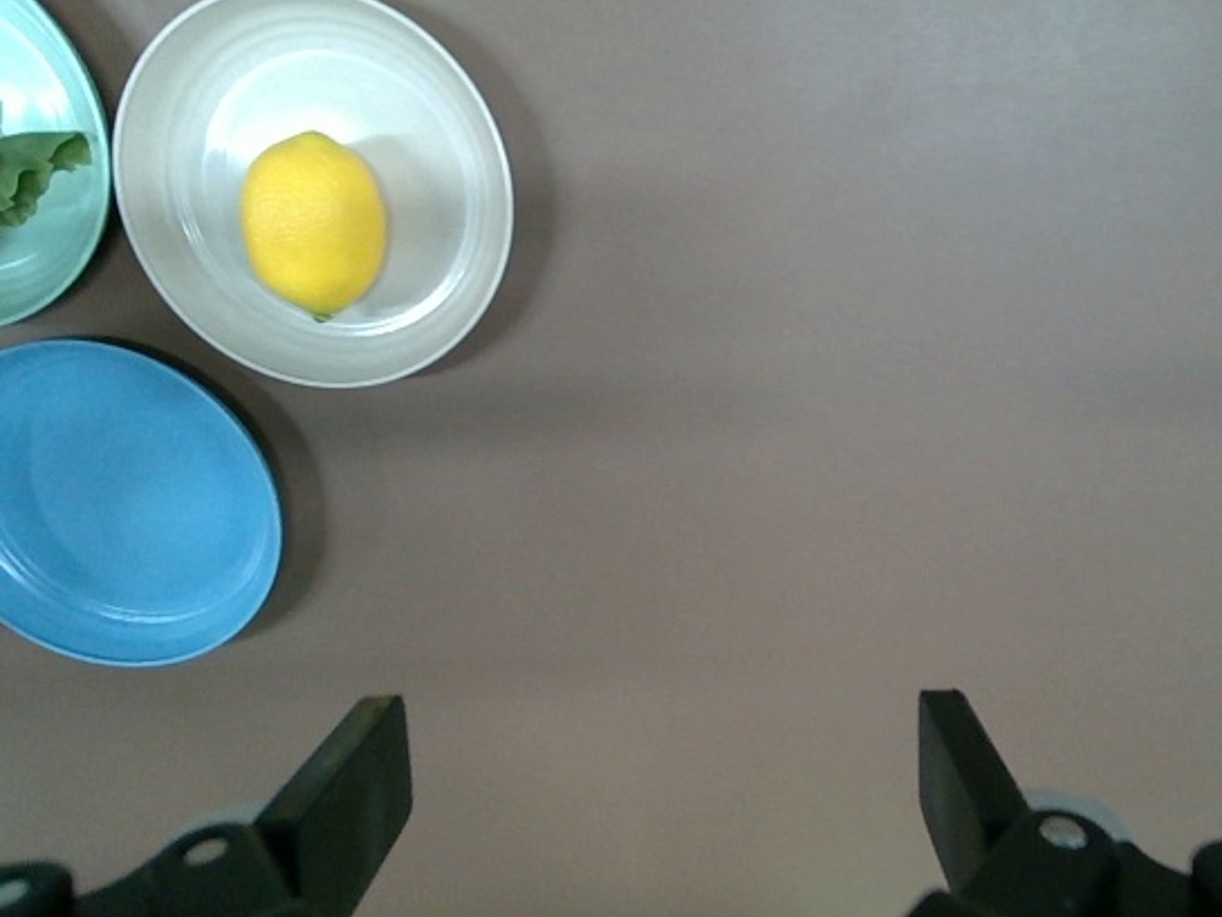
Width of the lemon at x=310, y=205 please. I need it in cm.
Roughly 6.7 cm
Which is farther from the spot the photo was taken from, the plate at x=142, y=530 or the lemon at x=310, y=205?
The plate
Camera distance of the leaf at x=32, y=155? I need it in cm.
Roughly 43.7 cm
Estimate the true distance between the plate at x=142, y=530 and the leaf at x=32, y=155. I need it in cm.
Roughly 21.0 cm
